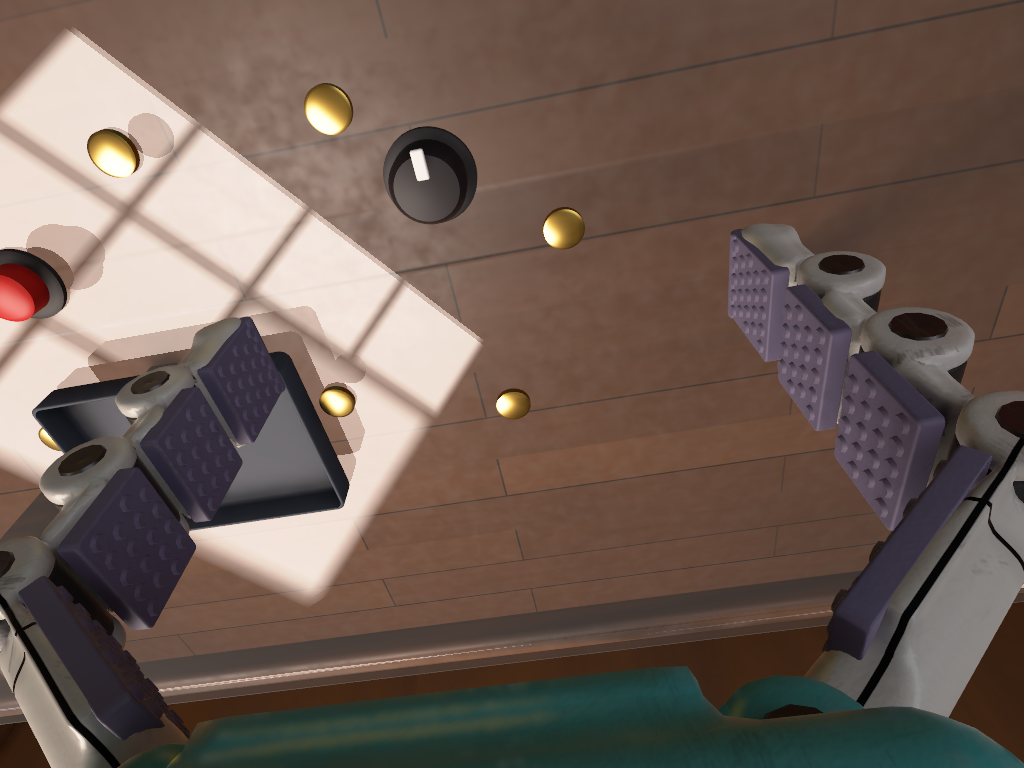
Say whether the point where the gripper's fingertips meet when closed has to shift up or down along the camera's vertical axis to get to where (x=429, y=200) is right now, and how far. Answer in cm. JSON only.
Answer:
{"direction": "up", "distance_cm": 9.4}

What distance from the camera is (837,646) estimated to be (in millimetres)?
62

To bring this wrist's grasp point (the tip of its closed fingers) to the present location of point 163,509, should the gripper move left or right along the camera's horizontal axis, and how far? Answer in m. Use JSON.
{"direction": "left", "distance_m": 0.057}

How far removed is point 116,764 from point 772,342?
0.418 ft

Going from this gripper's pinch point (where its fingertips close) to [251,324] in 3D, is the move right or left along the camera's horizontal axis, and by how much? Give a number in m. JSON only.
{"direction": "left", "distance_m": 0.059}

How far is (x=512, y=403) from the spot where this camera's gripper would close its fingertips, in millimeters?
336

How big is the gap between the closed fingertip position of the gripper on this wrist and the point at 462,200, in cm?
24.2

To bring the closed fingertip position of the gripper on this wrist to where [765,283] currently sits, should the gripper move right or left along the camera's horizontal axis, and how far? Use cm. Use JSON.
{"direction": "right", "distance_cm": 5.7}

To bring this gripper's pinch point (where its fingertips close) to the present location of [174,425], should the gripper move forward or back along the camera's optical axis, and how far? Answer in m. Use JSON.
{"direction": "back", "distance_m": 0.035}

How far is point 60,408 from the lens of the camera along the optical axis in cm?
47.6

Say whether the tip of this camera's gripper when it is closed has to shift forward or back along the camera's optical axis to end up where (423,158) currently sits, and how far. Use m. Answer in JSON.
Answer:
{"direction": "forward", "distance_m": 0.199}

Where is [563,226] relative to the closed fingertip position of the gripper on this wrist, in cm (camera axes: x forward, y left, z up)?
(25.1, -4.0, 8.8)

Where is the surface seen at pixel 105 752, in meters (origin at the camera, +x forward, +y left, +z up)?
(0.066, 0.045, -0.041)

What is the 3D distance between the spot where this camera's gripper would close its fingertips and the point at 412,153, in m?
0.23

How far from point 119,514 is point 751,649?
2.15 m

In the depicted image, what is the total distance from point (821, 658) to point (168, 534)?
10.5 centimetres

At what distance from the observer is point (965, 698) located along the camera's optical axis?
1.68 m

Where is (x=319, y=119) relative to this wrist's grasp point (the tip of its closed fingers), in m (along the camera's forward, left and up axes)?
(0.209, 0.111, 0.142)

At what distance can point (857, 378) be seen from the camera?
0.09 meters

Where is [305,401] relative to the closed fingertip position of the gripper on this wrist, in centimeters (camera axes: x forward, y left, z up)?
(32.1, 15.8, -3.1)
